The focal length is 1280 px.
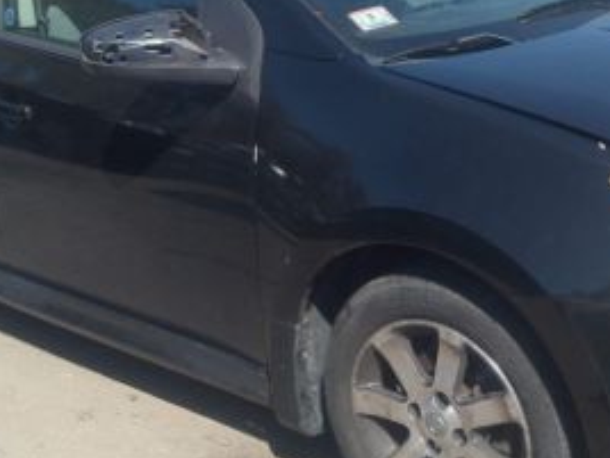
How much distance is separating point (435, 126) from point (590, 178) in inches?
16.0

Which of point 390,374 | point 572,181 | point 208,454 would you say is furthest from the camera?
point 208,454

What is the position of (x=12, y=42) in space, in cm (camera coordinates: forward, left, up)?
(394, 88, 56)

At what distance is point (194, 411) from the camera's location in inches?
162

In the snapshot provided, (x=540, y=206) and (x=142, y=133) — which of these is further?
(x=142, y=133)

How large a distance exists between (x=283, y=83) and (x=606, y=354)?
42.6 inches

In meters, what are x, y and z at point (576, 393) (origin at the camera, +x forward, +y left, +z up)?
(2.69, -0.58, -0.35)

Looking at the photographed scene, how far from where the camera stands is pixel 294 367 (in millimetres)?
3309

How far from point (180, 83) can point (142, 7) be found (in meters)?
0.36

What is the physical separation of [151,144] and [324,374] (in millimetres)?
774

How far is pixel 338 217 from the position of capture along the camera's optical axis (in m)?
3.03

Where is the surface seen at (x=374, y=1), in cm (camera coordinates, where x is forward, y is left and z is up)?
(338, -18, 60)

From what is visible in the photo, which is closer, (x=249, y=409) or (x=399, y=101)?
(x=399, y=101)

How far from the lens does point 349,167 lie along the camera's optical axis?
118 inches

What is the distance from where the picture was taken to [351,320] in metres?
3.13

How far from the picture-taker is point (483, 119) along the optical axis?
2831 mm

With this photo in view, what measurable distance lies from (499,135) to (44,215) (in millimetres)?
1686

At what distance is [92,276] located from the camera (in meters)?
3.88

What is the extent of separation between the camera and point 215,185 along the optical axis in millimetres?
3328

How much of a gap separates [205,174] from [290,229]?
31 centimetres

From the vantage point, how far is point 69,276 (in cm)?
398

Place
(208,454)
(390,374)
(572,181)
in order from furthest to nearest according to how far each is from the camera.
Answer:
(208,454), (390,374), (572,181)
